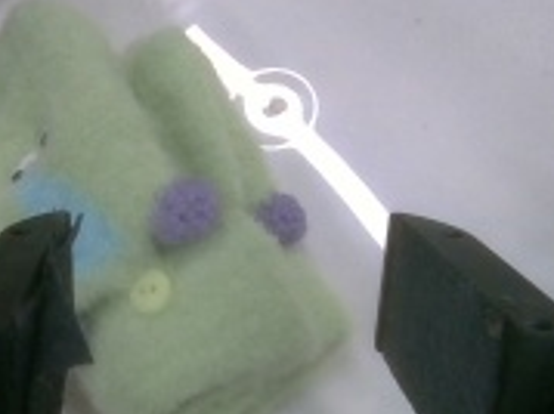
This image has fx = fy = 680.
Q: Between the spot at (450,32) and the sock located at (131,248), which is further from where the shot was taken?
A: the spot at (450,32)
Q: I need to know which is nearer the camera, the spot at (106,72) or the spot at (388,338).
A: the spot at (388,338)
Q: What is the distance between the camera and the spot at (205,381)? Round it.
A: 0.16 metres
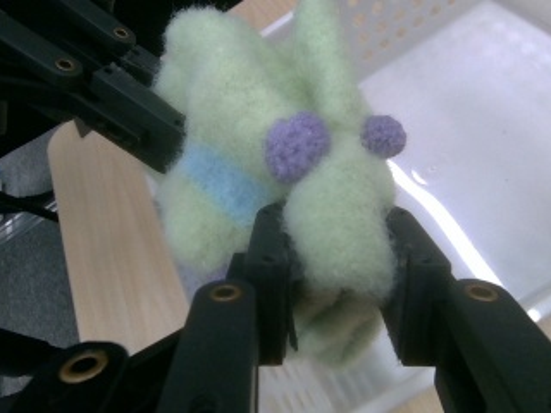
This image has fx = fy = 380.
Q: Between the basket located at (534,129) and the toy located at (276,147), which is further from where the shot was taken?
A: the basket
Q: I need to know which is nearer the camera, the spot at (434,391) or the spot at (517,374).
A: the spot at (517,374)
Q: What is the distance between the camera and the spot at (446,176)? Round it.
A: 0.24 metres
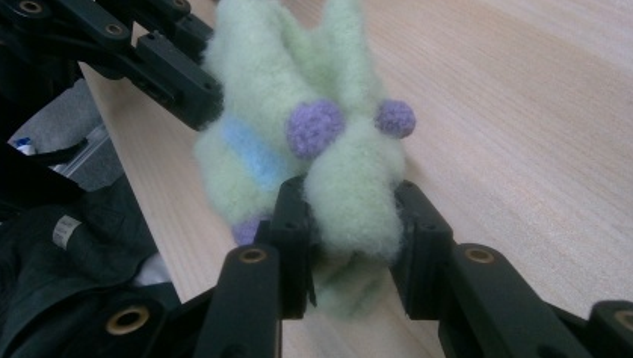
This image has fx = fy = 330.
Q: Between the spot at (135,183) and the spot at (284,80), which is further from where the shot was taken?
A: the spot at (135,183)
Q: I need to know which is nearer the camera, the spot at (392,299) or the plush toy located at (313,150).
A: the plush toy located at (313,150)
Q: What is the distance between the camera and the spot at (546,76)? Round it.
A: 0.13 metres
